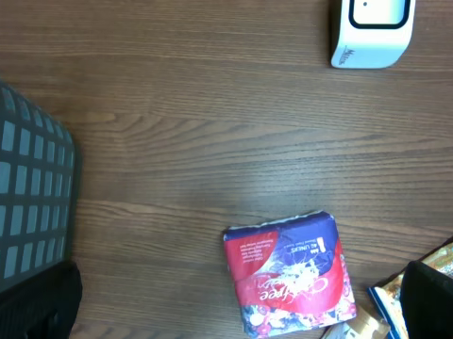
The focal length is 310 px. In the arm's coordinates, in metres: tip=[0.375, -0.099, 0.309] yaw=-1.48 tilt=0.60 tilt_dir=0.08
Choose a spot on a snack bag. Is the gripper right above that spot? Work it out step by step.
Snack bag: pixel (284, 252)
Where the gripper would land: (232, 231)
Offset right in the image ≈ 0.059 m
Offset up in the image ≈ -0.023 m
Image right, in the arm's axes = (cos(yaw), sin(yaw)) = (cos(-1.48), sin(-1.48)) = (0.091, -0.996)
Image up, in the arm's axes = (-sin(yaw), cos(yaw)) = (0.996, 0.091)
Move = offset right * image right + offset up * image up = 0.059 * (0.091, -0.996) + (-0.023) * (0.996, 0.091) = (-0.018, -0.061) m
Goal = tip + move = (0.375, -0.099) + (-0.018, -0.061) = (0.357, -0.160) m
Distance to move = sqrt((-0.018)^2 + (-0.061)^2) = 0.064 m
Lined up (within 0.02 m)? 0.064 >= 0.02, so no
